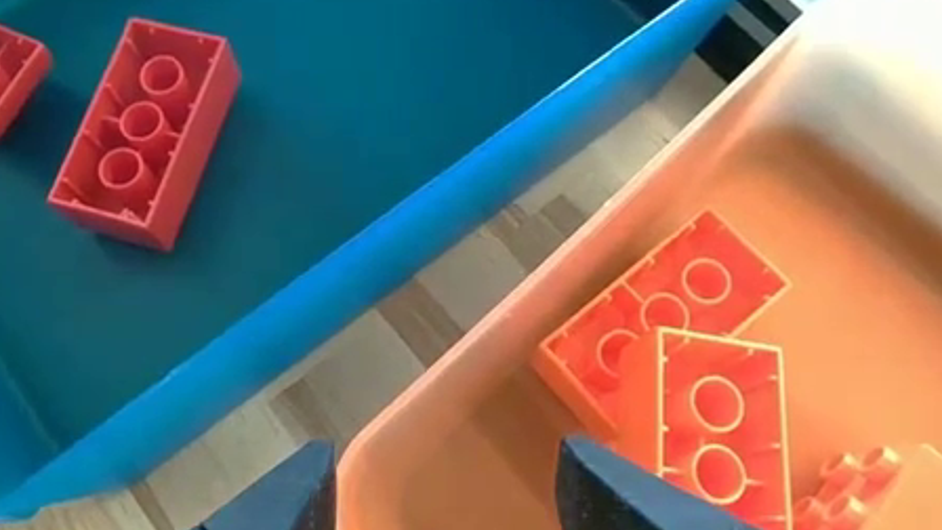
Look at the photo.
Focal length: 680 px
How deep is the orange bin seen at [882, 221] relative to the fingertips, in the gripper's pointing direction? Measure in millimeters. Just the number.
113
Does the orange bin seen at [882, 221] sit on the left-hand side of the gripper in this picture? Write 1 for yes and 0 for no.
0
